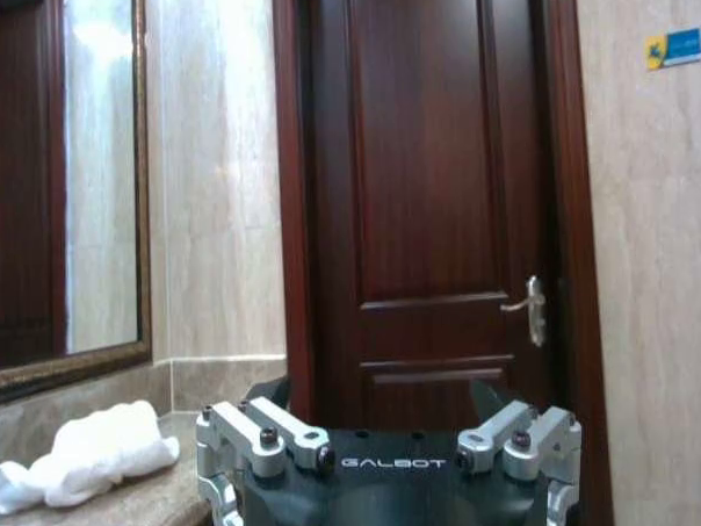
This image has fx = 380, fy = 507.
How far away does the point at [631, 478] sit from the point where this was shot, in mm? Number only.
901
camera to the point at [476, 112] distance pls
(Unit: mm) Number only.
1095
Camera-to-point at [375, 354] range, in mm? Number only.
1135
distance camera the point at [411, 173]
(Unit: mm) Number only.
1131
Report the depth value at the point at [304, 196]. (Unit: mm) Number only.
1090
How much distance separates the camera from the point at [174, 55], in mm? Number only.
1212
